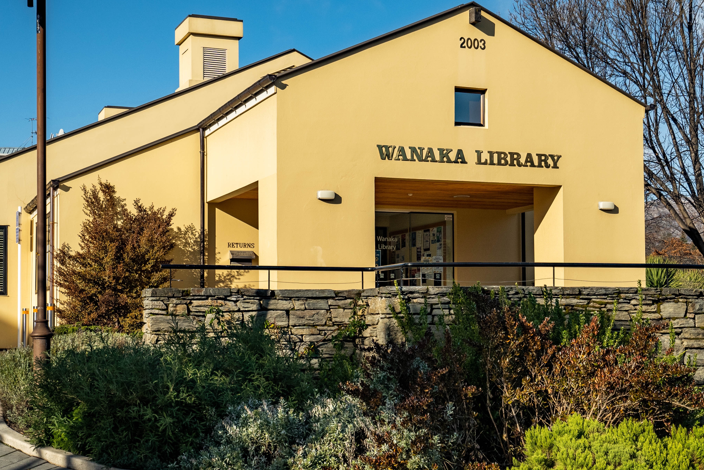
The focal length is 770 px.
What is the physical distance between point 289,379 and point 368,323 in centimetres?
287

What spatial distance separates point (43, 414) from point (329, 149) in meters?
7.34

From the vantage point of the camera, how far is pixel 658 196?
2044cm

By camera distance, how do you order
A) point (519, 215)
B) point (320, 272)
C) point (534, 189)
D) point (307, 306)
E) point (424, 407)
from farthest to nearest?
point (519, 215)
point (534, 189)
point (320, 272)
point (307, 306)
point (424, 407)

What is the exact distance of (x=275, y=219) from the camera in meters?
13.4

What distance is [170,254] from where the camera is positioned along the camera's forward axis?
53.0ft

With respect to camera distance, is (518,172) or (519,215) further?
(519,215)

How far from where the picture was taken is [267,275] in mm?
15019

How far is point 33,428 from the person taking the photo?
813cm

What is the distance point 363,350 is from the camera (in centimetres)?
1075

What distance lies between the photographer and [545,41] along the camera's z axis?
2256cm

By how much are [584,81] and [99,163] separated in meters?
10.5

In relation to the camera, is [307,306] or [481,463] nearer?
[481,463]

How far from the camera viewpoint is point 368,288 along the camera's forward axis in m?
11.1

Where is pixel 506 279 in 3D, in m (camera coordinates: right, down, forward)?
(3.68, 1.06, 18.63)

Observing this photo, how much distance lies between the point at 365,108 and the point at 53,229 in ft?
23.0

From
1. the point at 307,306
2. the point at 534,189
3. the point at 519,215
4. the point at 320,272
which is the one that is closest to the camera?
the point at 307,306

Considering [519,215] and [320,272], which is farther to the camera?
[519,215]

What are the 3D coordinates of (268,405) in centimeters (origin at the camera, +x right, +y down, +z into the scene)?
(-81, 163, 745)

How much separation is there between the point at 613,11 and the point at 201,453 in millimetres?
17941

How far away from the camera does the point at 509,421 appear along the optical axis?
7281mm

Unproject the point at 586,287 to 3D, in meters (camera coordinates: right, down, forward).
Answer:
(3.28, 0.74, 10.91)

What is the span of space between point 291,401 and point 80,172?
33.2 feet
